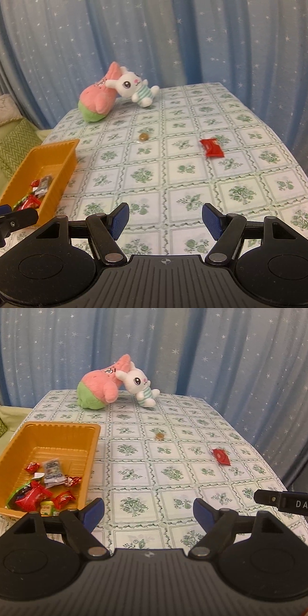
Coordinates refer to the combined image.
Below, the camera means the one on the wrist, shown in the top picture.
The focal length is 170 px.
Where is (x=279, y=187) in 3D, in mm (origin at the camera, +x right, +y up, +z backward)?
(255, -65, -291)

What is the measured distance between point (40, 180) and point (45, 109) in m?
1.12

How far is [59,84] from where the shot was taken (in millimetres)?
1058

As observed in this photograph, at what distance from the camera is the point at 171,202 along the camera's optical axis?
12.98 inches

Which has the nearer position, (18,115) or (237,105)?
(237,105)

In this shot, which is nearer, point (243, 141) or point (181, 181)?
point (181, 181)

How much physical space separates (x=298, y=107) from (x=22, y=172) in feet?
4.18

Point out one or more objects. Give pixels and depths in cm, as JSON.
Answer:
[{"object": "tabletop", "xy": [237, 190], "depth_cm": 31.7}, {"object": "small brown candy", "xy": [143, 137], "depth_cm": 50.0}, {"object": "red packet", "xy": [211, 148], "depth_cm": 39.7}]

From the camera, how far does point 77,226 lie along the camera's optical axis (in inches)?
3.22

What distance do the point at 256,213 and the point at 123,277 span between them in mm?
301

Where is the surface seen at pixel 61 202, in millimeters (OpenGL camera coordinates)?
(-231, -117, -386)

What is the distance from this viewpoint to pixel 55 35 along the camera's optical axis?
31.41 inches

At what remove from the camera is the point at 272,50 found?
60.4 cm

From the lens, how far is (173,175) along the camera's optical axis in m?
0.38

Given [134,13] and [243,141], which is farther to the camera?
[134,13]

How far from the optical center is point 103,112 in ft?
1.95

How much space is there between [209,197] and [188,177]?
0.07 metres

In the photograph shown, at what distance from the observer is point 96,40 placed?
0.85 meters
